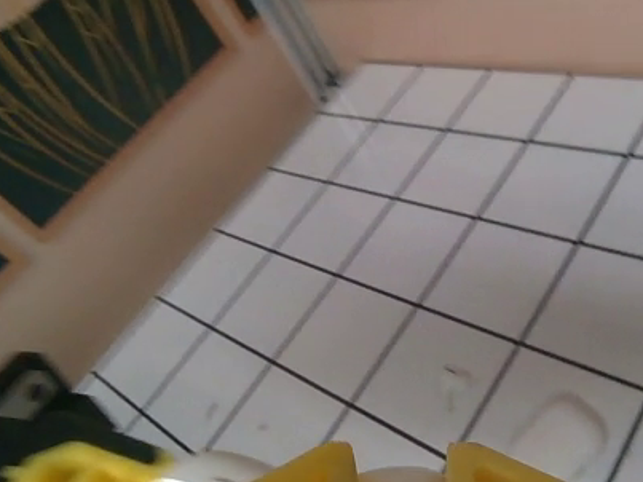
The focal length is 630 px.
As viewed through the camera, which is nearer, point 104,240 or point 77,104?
point 77,104

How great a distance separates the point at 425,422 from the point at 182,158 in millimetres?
475

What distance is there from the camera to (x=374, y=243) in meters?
0.604

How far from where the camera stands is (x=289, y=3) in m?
0.823

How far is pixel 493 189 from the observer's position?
0.572 m

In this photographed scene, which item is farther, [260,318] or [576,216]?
[260,318]

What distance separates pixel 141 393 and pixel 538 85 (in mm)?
504

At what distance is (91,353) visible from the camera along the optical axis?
0.714 m

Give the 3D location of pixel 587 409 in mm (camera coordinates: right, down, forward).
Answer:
(176, 111, 398)

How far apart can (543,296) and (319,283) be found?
21.7 centimetres

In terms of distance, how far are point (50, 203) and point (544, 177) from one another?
510 mm

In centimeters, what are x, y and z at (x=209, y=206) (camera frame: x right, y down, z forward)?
(-13.4, -4.2, 79.1)

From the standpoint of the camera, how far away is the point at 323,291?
1.954ft

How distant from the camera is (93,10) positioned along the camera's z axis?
0.692 m

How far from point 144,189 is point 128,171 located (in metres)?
0.028

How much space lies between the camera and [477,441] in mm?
424

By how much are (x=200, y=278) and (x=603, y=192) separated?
42.4cm

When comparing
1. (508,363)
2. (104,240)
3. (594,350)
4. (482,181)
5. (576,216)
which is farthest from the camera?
(104,240)

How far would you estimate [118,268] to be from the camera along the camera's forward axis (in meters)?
0.760

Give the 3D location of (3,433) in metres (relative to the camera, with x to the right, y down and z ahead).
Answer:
(-0.090, 0.055, 0.188)

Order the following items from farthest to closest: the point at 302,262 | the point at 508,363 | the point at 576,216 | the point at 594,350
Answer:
the point at 302,262 → the point at 576,216 → the point at 508,363 → the point at 594,350

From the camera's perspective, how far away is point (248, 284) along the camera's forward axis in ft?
2.148
